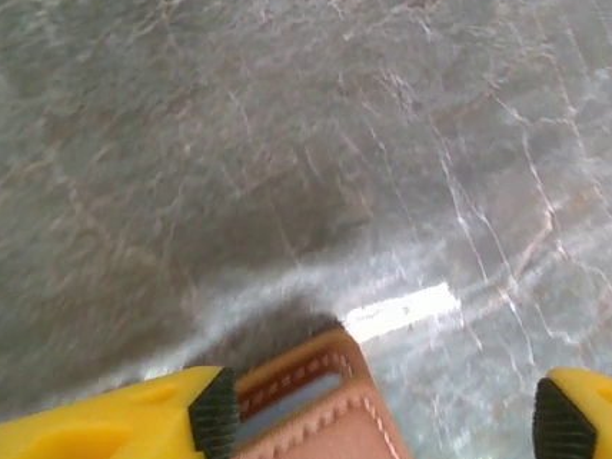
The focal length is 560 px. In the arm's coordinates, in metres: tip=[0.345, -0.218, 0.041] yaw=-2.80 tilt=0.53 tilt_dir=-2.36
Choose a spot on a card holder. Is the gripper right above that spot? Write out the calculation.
Card holder: pixel (322, 458)
Where the gripper would land: (344, 346)
Gap right in the image: about -0.009 m
Gap up in the image: about -0.014 m
Image right, in the arm's axes = (cos(yaw), sin(yaw)) = (cos(-2.80), sin(-2.80)) = (-0.942, -0.335)
Image up, in the arm's axes = (-sin(yaw), cos(yaw)) = (0.335, -0.942)
Move = gap right * image right + gap up * image up = -0.009 * (-0.942, -0.335) + (-0.014) * (0.335, -0.942) = (0.004, 0.016) m
New position = tip + move = (0.345, -0.218) + (0.004, 0.016) = (0.349, -0.202) m
Distance to move = sqrt(0.004^2 + 0.016^2) = 0.016 m
Lined up (within 0.02 m)? 0.016 < 0.02, so yes
